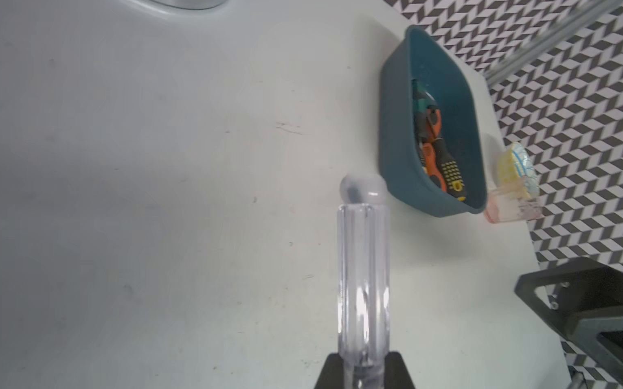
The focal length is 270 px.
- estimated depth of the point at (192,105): 24 cm
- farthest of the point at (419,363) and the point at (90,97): the point at (419,363)
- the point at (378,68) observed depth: 42 cm
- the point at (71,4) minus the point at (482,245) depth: -23 cm
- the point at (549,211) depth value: 60 cm
